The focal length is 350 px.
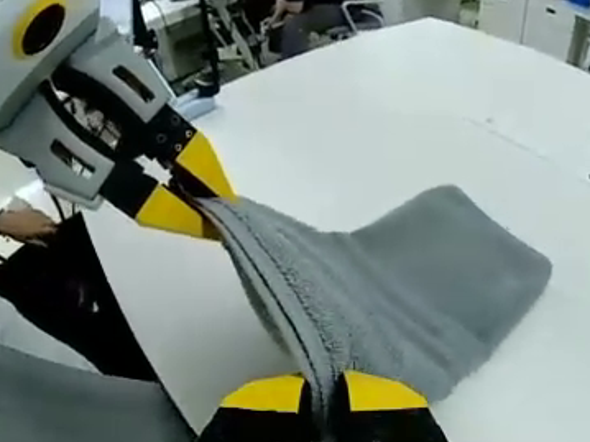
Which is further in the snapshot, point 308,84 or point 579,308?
point 308,84

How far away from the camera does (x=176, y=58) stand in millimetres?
2558

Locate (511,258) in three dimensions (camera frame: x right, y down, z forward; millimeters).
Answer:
(225, 40, 311)

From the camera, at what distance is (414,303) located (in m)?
0.295

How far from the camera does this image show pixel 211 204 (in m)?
0.170

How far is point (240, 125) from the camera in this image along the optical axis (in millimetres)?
571

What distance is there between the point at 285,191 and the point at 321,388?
13.78 inches

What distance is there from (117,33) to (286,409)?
0.186m

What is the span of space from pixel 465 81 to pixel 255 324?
2.082 feet

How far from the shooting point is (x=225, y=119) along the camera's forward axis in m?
0.594

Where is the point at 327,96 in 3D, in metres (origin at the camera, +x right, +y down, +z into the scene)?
(0.059, -0.231, 0.613)

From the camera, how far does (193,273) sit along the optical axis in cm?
36.5

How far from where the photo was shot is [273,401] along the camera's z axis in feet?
0.268

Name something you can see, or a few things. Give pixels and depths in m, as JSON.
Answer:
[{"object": "towel", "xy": [405, 286], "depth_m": 0.311}]

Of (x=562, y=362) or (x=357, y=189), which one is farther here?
(x=357, y=189)

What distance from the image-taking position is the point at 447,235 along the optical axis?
0.344 m

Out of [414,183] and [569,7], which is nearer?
[414,183]

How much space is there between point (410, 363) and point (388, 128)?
373 mm
